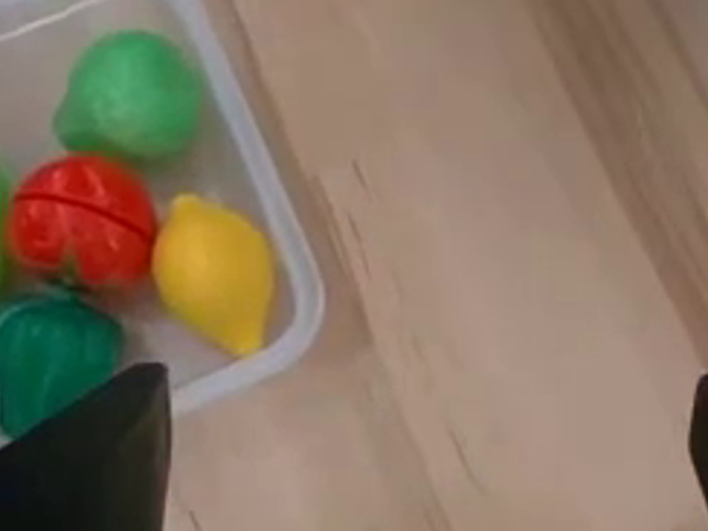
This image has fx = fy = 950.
- The yellow lemon stays put; if you carried the red tomato seen at (88, 219) there, would you move it right or left across the image?
A) left
B) right
- B
- Would the red tomato seen at (88, 219) turn out too wide for fingers spreading to 0.11 metres?
A) Yes
B) No
- B
- Does the yellow lemon come in narrower than 0.1 metres?
A) Yes
B) No
- A
